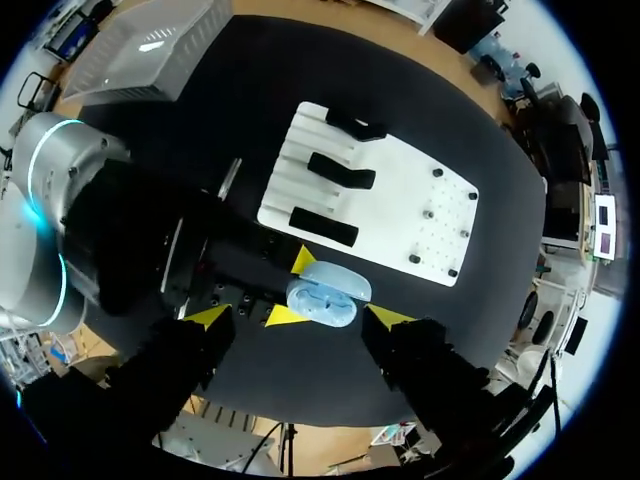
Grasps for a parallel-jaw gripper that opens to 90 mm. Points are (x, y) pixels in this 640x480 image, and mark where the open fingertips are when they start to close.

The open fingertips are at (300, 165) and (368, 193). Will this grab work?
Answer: Yes

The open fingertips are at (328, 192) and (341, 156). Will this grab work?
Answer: Yes

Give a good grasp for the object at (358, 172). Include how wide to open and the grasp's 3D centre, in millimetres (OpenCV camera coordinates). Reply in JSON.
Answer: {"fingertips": [[330, 192], [342, 158]], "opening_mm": 42, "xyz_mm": [33, -65, 226]}

